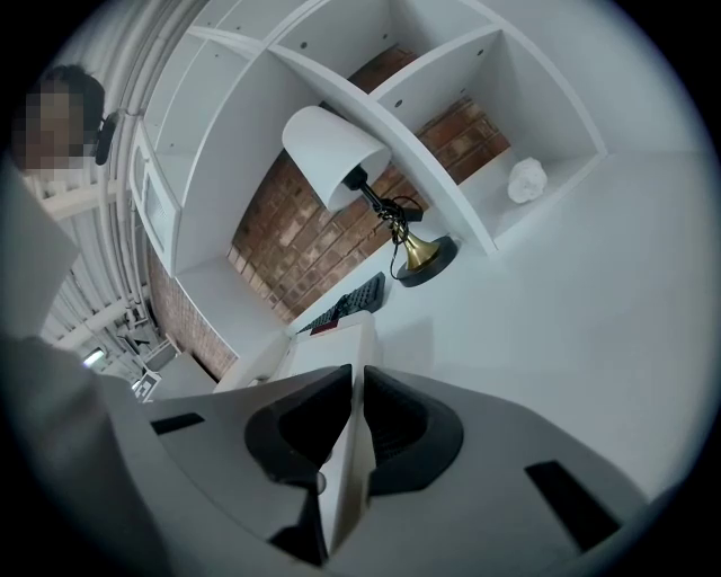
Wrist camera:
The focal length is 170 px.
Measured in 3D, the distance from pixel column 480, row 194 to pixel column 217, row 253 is 92.1 cm.
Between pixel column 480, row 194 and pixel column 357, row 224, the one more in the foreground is pixel column 480, row 194.
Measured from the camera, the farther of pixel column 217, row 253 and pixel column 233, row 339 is pixel column 217, row 253.
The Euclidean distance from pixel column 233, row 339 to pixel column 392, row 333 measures 57.1 cm.
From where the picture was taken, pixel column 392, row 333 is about 24.2 cm away.
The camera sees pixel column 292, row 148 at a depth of 25.5 cm.
